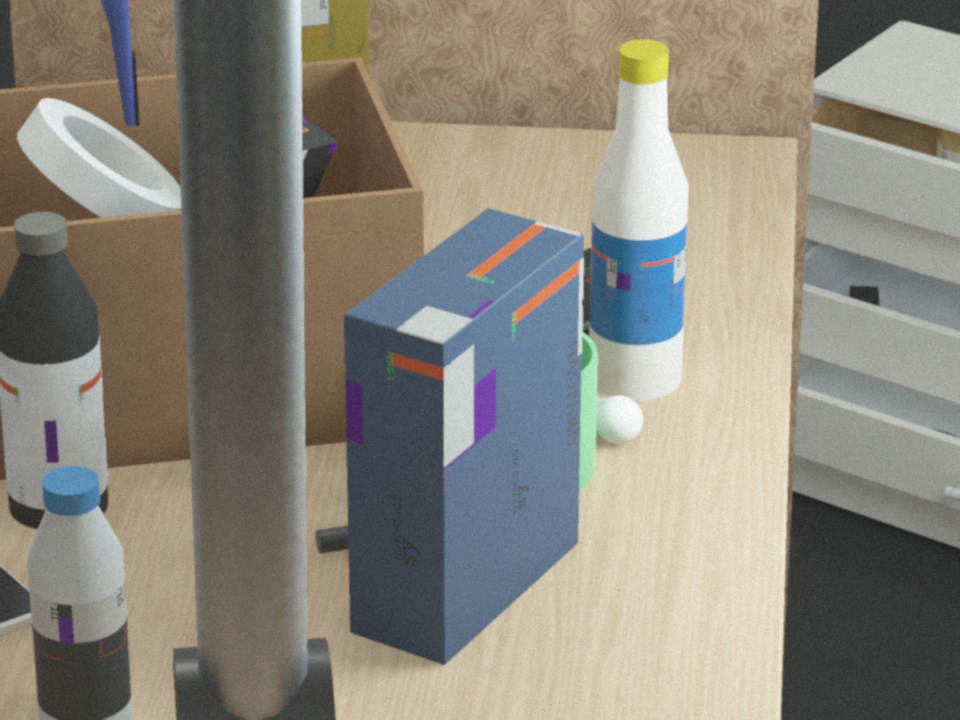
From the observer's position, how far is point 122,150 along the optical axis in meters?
2.221

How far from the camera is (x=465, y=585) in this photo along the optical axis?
197.5 cm

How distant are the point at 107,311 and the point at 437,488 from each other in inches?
11.61

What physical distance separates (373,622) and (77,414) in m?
0.226

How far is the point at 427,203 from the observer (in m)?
2.487

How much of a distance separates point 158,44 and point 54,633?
0.840 m

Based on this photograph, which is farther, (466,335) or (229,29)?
(466,335)

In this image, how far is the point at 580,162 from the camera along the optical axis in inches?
100.22

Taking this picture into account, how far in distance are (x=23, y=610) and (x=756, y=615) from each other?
0.421 m

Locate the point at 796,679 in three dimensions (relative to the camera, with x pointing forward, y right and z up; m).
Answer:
(3.408, 0.307, -0.310)

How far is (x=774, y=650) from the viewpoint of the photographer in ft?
6.540

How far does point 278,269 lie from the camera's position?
1464 millimetres

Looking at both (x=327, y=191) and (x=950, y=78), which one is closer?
(x=327, y=191)

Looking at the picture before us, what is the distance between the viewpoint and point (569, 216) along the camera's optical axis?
247.0 cm

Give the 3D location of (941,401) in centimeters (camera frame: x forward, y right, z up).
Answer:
(369.6, 48.6, -4.4)

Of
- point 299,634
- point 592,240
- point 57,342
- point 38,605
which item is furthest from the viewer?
point 592,240

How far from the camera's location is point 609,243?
7.204ft
